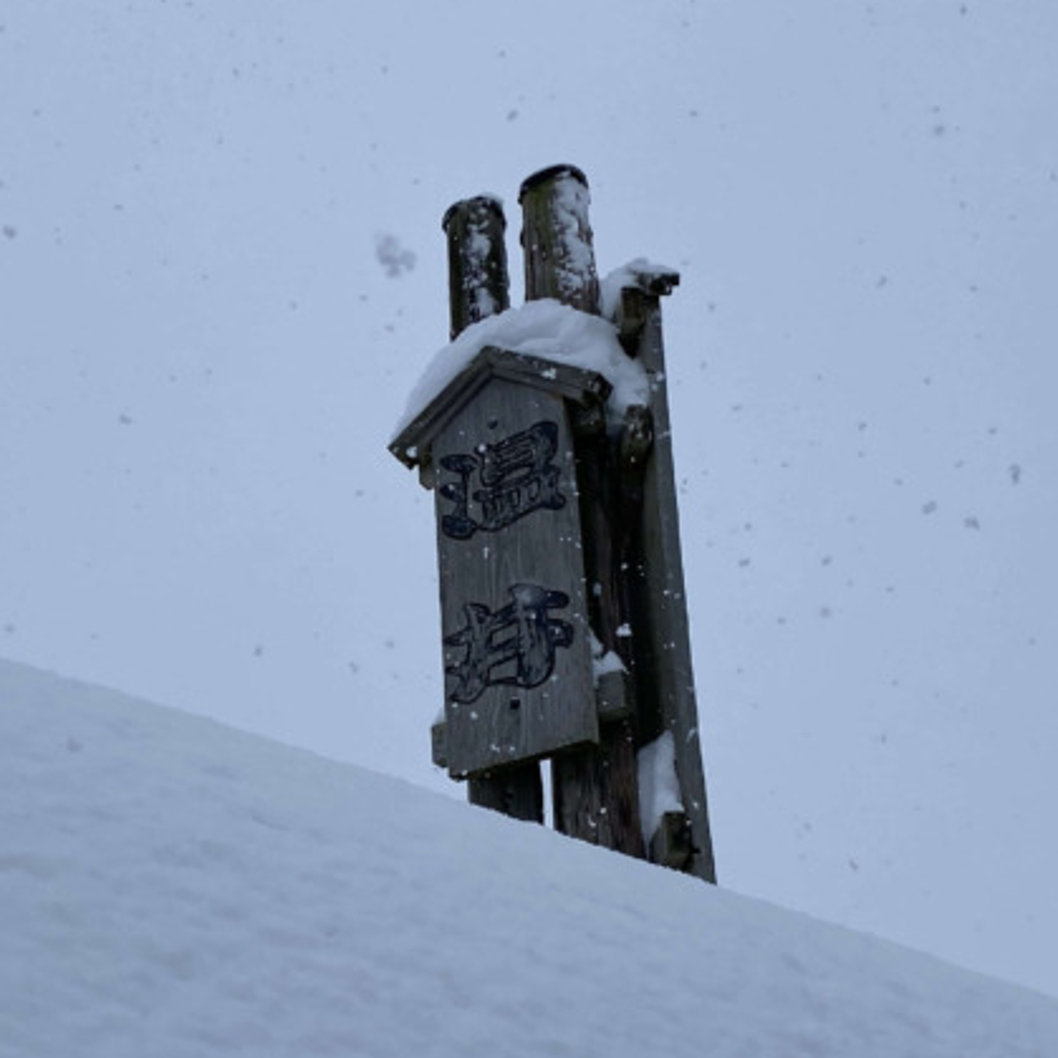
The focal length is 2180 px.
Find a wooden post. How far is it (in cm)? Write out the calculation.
Location: (604, 521)
Edges: (559, 165), (619, 852)
Apparent size = sqrt((619 - 559)^2 + (852 - 165)^2) = 690 px
True size ≈ 130.8 cm
Depth = focal length * true size / apparent size = 2180 * 130.8 / 690 = 413.3 cm
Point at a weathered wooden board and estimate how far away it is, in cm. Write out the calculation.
Location: (672, 619)
Edges: (672, 279), (693, 872)
Apparent size = sqrt((693 - 672)^2 + (872 - 279)^2) = 593 px
True size ≈ 110.2 cm
Depth = focal length * true size / apparent size = 2180 * 110.2 / 593 = 405.1 cm
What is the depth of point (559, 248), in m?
4.40
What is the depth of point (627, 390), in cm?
416.8
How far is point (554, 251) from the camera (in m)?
4.40
